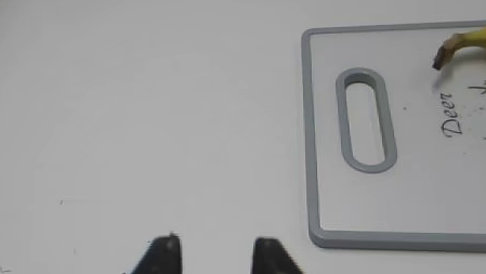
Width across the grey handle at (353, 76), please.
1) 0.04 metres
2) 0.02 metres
1
